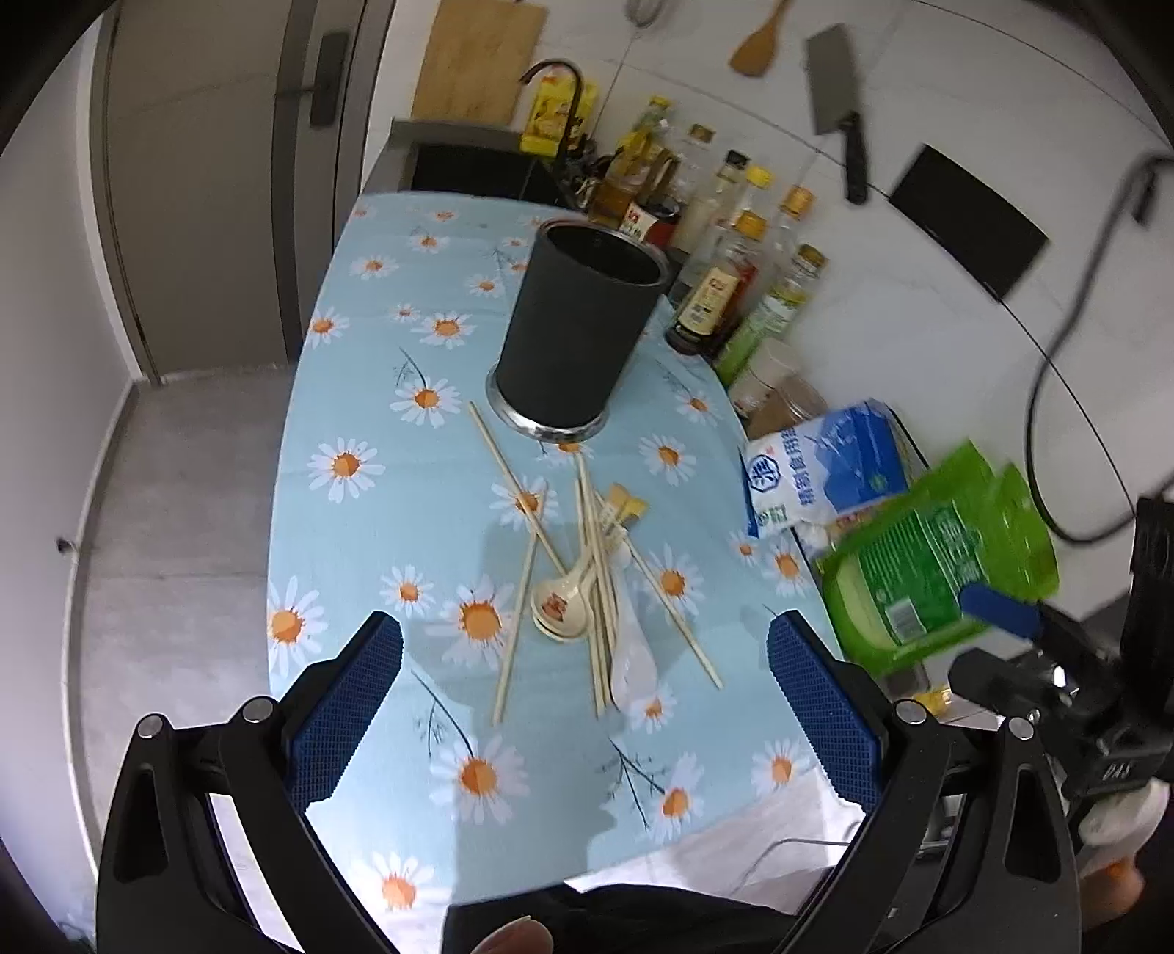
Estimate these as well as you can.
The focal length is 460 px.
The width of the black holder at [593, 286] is 3.9 inches.
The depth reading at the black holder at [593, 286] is 11.1 inches.
